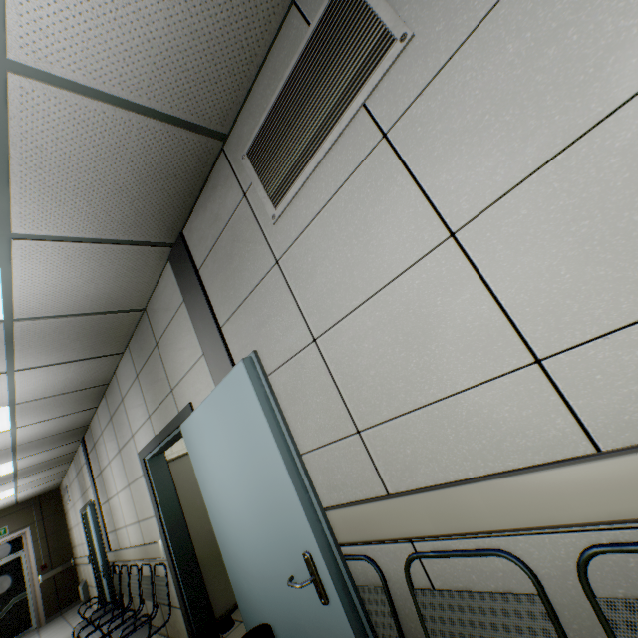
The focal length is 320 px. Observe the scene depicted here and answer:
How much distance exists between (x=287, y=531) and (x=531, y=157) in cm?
187

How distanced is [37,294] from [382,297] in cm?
257

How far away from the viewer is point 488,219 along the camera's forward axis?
1.02 meters

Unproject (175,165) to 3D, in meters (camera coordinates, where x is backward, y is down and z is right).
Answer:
(-1.93, -0.93, -0.87)

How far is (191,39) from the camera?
1.42 m

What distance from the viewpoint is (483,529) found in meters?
1.10

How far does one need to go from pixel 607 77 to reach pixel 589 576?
1.39 meters

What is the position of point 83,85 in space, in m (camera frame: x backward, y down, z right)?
(-1.40, -1.03, -1.03)

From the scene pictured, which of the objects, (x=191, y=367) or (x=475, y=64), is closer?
(x=475, y=64)

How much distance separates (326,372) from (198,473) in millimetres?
1650

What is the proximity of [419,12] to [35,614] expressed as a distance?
47.4 feet

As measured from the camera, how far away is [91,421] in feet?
18.5

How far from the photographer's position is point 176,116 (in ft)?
5.50

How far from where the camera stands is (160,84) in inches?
59.7

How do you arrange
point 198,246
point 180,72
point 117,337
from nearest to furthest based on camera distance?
point 180,72 → point 198,246 → point 117,337

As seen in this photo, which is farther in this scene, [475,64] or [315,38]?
[315,38]

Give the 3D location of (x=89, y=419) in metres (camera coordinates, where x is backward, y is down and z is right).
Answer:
(-5.45, 1.71, -3.92)

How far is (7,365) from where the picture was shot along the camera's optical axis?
3018mm

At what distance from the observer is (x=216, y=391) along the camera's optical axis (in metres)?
2.01

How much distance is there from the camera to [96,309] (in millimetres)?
2836

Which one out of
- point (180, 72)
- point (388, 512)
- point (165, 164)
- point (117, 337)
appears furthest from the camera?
point (117, 337)

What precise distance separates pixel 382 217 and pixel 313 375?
843 millimetres
